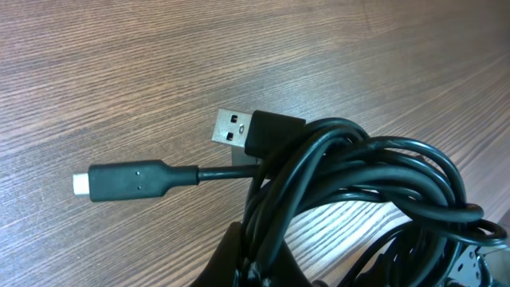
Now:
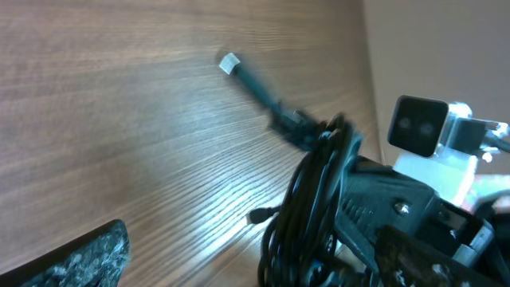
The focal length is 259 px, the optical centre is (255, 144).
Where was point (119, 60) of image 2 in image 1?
[248, 69]
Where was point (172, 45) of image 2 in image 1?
[290, 45]
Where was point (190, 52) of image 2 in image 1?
[307, 49]
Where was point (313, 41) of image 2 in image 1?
[434, 10]
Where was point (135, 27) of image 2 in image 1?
[258, 35]
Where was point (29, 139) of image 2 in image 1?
[190, 146]
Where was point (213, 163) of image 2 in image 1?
hidden
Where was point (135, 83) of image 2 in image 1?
[262, 87]
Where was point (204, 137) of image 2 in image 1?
hidden
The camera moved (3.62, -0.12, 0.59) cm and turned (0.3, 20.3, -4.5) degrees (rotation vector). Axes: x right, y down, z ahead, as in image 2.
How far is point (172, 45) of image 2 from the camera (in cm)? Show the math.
In image 1: (290, 45)
Lens distortion: small
Without the rotation = (290, 45) rotated by (-0.3, -20.3, 4.5) degrees = (205, 45)
Disparity in x = 205 − 172 = 33 px
Pixels from centre = 205 − 255 = -50 px
Depth = (focal length × move right − pixels from centre × move ahead) ÷ disparity = (259 × 3.62 − (-50) × 0.59) ÷ 33 = (937.58 − (-29.5)) ÷ 33 = 967.08 ÷ 33 = 29.3 cm
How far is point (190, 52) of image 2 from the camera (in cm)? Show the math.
In image 1: (307, 49)
Lens distortion: small
Without the rotation = (307, 49) rotated by (-0.3, -20.3, 4.5) degrees = (221, 52)
Disparity in x = 221 − 190 = 31 px
Pixels from centre = 221 − 255 = -34 px
Depth = (focal length × move right − pixels from centre × move ahead) ÷ disparity = (259 × 3.62 − (-34) × 0.59) ÷ 31 = (937.58 − (-20.06)) ÷ 31 = 957.64 ÷ 31 = 30.9 cm
